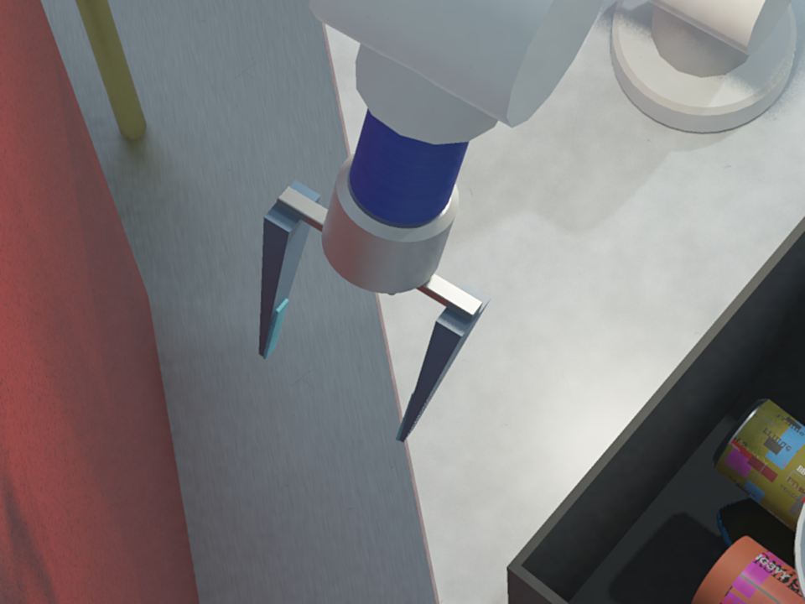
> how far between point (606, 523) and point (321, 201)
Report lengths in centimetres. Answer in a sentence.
Measured in 3D, the distance from point (606, 523) to point (321, 201) is 115 cm.
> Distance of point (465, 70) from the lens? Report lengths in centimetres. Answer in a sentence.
The camera is separated from point (465, 70) by 118 cm.
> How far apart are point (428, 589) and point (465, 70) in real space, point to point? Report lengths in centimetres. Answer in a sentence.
Point (428, 589) and point (465, 70) sit about 152 cm from each other.
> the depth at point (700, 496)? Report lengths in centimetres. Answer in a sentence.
Point (700, 496) has a depth from the camera of 178 cm.
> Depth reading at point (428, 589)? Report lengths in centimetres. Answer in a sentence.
From the look of it, point (428, 589) is 266 cm from the camera.
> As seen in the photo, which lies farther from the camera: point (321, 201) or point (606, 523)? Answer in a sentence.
For point (321, 201) versus point (606, 523), the deeper object is point (321, 201).
